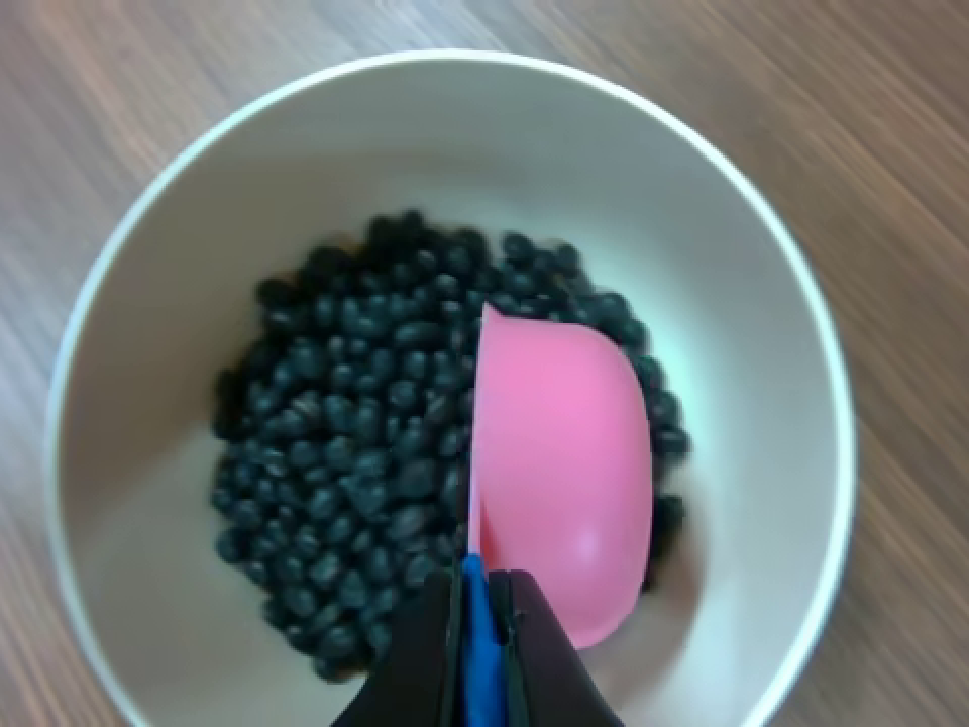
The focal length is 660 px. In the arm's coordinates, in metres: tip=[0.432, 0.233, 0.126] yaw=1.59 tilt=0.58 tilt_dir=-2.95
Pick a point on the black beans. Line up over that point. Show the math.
Black beans: pixel (338, 485)
Going straight down, the gripper lands at: (527, 518)
Offset right in the image ≈ -0.049 m
Offset up in the image ≈ 0.013 m
Image right, in the arm's axes = (cos(yaw), sin(yaw)) = (cos(1.59), sin(1.59)) = (-0.019, 1.000)
Image up, in the arm's axes = (-sin(yaw), cos(yaw)) = (-1.000, -0.019)
Move = offset right × image right + offset up × image up = -0.049 × (-0.019, 1.000) + 0.013 × (-1.000, -0.019) = (-0.012, -0.049) m
Target = tip + move = (0.432, 0.233) + (-0.012, -0.049) = (0.420, 0.184) m
Distance to move = √((-0.012)² + (-0.049)²) = 0.050 m
Lined up to begin with (within 0.02 m)? 0.050 ≥ 0.02, so no
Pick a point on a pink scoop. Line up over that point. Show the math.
Pink scoop: pixel (562, 485)
Going straight down, the gripper lands at: (527, 518)
Offset right in the image ≈ 0.012 m
Offset up in the image ≈ 0.016 m
Image right, in the arm's axes = (cos(yaw), sin(yaw)) = (cos(1.59), sin(1.59)) = (-0.019, 1.000)
Image up, in the arm's axes = (-sin(yaw), cos(yaw)) = (-1.000, -0.019)
Move = offset right × image right + offset up × image up = 0.012 × (-0.019, 1.000) + 0.016 × (-1.000, -0.019) = (-0.016, 0.012) m
Target = tip + move = (0.432, 0.233) + (-0.016, 0.012) = (0.416, 0.245) m
Distance to move = √((-0.016)² + 0.012²) = 0.02000 m
Lined up to begin with (within 0.02 m)? 0.02000 ≥ 0.02, so no
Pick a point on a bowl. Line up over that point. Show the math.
Bowl: pixel (762, 384)
Going straight down, the gripper lands at: (527, 518)
Offset right in the image ≈ 0.057 m
Offset up in the image ≈ 0.037 m
Image right, in the arm's axes = (cos(yaw), sin(yaw)) = (cos(1.59), sin(1.59)) = (-0.019, 1.000)
Image up, in the arm's axes = (-sin(yaw), cos(yaw)) = (-1.000, -0.019)
Move = offset right × image right + offset up × image up = 0.057 × (-0.019, 1.000) + 0.037 × (-1.000, -0.019) = (-0.038, 0.056) m
Target = tip + move = (0.432, 0.233) + (-0.038, 0.056) = (0.394, 0.289) m
Distance to move = √((-0.038)² + 0.056²) = 0.068 m
Lined up to begin with (within 0.02 m)? 0.068 ≥ 0.02, so no
